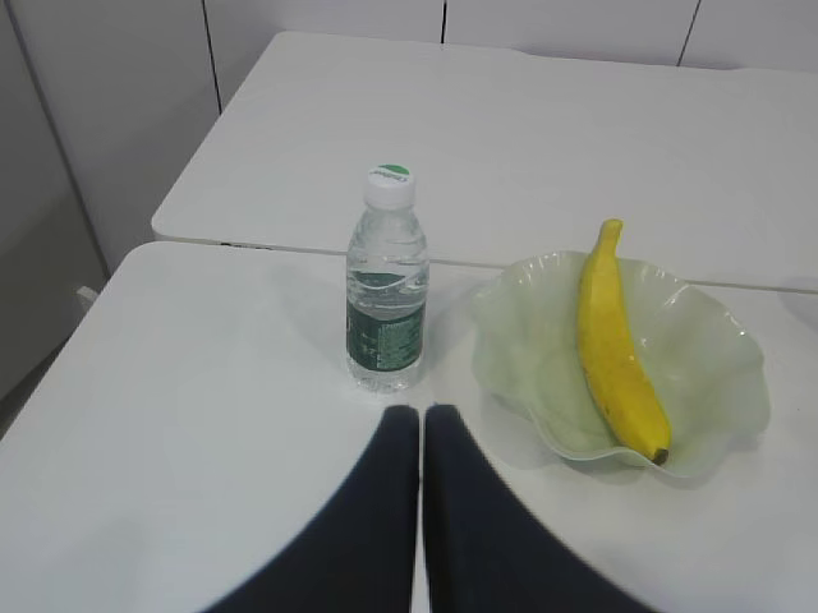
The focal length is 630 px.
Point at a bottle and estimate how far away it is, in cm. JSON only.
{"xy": [387, 261], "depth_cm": 40.4}
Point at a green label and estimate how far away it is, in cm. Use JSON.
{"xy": [381, 345], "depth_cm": 43.7}
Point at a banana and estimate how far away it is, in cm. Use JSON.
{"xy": [620, 386], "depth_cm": 44.7}
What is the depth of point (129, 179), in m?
1.291
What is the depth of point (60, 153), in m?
1.250
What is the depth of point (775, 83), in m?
1.011
